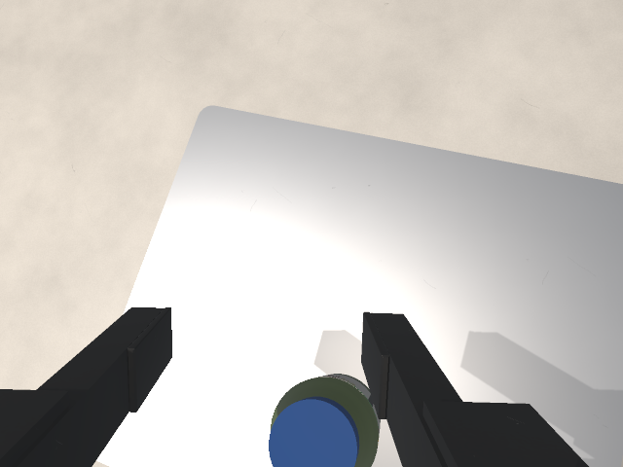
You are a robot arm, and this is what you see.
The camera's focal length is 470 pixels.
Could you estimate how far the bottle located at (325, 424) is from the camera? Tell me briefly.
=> I'd estimate 0.158 meters.
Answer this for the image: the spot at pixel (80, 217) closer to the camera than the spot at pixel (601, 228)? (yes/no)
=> no
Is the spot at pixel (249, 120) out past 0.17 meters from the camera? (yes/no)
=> yes
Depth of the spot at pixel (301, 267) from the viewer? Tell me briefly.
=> 0.267 meters.
